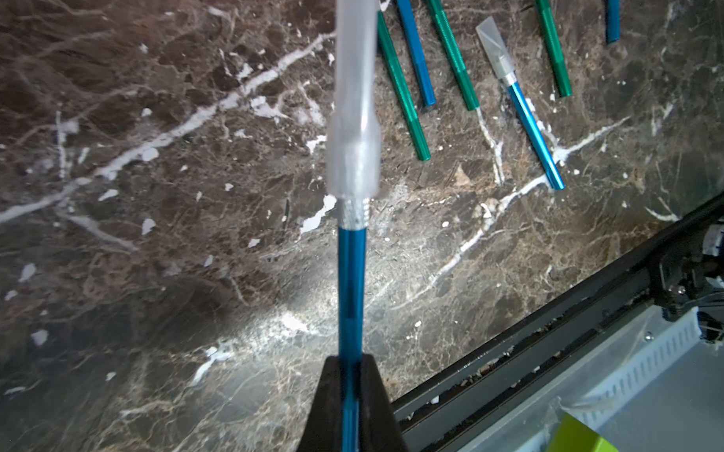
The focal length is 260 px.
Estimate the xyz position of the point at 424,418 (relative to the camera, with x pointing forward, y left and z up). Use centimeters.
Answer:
(20.5, -4.6, -13.6)

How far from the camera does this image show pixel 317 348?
0.571 feet

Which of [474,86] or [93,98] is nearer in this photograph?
[93,98]

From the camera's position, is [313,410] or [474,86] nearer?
[313,410]

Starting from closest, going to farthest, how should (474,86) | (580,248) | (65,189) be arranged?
(65,189) → (474,86) → (580,248)

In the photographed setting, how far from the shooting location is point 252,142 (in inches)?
6.03

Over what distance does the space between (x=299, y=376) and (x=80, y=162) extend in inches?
6.45

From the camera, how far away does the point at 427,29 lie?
18.8 cm

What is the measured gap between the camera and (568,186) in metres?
0.245

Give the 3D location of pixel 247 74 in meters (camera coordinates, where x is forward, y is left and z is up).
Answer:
(0.150, 0.068, 0.083)

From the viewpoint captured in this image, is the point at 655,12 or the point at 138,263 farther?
the point at 655,12

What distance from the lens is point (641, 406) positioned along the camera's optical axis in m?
0.289

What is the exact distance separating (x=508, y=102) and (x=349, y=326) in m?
0.221

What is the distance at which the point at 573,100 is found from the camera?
0.792ft

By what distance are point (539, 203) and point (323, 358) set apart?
211 mm

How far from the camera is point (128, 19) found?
12.9 cm

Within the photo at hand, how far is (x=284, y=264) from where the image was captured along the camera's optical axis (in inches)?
6.44

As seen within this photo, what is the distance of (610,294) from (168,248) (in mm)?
375

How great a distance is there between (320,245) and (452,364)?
5.47 inches

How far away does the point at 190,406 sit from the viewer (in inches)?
5.91

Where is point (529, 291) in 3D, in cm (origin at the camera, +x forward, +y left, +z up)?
(23.5, -14.2, -5.2)

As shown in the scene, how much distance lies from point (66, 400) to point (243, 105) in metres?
0.172

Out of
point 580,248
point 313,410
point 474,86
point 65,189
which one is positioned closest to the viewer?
point 313,410
